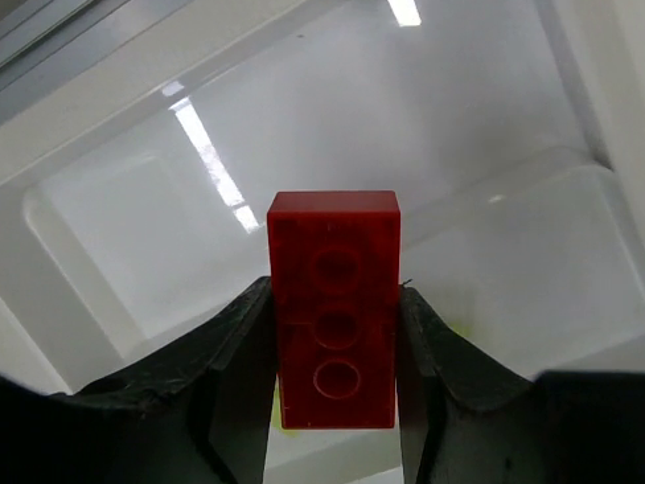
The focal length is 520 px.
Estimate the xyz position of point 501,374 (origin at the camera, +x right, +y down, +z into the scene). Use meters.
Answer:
(0.028, 0.021, 0.080)

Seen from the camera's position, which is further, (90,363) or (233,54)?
(90,363)

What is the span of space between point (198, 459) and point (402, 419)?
55 mm

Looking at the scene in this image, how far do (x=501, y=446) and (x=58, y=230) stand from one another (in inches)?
10.93

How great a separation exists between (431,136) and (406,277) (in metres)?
0.067

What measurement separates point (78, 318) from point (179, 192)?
0.305 feet

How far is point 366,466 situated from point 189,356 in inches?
7.97

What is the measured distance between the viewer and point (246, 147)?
0.240m

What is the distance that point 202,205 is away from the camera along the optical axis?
10.04 inches

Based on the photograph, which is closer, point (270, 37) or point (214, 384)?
point (214, 384)

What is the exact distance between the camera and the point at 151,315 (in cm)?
28.4

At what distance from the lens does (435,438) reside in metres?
0.074

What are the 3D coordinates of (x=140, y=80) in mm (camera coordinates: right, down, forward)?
(-82, -74, 240)

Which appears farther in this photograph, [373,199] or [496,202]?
[496,202]

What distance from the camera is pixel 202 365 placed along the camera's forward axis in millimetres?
87

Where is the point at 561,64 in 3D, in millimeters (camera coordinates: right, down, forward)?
(95, -71, 200)

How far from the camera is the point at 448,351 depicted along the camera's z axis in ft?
0.301

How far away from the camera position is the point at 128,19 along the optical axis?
246 millimetres

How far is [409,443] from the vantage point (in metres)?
0.104

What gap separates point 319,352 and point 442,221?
0.116 metres

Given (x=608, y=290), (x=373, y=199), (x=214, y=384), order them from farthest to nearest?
(x=608, y=290) > (x=373, y=199) > (x=214, y=384)

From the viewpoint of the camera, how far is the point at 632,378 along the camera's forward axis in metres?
0.033

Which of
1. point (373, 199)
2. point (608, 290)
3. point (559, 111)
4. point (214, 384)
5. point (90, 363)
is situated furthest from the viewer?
point (90, 363)
